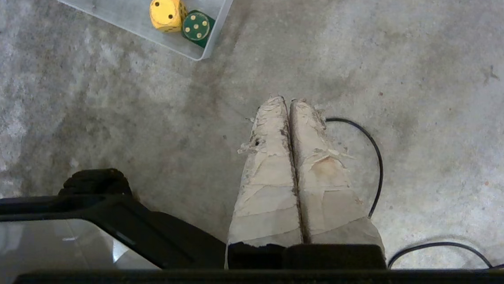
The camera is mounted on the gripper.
From the middle of the image, which direction, right or left, should a sideways sweep go so that it meets the dice at (167, 9) on its way to the border?
left
If I push the dice at (167, 9) from its right side, will it move away from the centre or toward the centre of the photo?
away from the centre
